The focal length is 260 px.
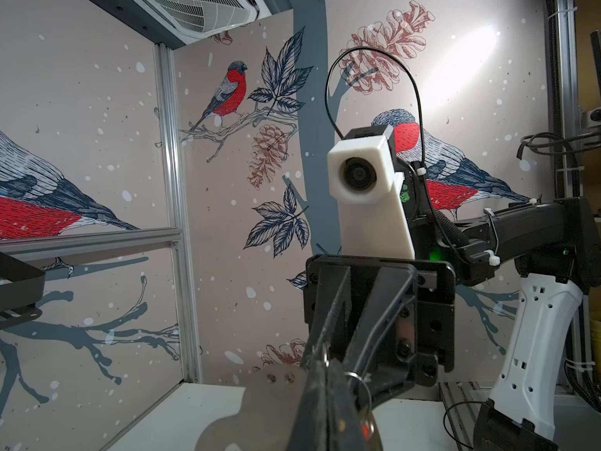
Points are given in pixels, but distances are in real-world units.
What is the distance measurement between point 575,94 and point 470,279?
59.4 cm

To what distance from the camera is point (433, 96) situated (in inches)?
23.65

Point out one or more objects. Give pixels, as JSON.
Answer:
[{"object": "keyring", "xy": [373, 436]}]

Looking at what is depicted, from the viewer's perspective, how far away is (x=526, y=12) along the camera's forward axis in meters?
0.538

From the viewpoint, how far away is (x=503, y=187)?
573mm

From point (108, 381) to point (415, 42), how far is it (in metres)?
1.039

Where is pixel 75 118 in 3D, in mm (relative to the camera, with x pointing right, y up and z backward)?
(-492, 221, -624)

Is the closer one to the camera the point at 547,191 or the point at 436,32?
the point at 547,191

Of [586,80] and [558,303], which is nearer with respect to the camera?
[558,303]

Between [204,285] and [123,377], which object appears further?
[204,285]

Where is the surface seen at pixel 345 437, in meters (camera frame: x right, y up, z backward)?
(0.011, -0.047, -0.062)

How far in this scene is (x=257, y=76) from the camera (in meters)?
0.732

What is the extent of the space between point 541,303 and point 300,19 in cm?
77.1

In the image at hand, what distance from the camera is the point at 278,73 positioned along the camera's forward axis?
0.711 m

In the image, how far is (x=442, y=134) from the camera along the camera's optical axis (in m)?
0.601

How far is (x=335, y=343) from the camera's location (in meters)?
0.157

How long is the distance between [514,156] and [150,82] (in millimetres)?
989

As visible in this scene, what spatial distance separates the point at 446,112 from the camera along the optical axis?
0.596m
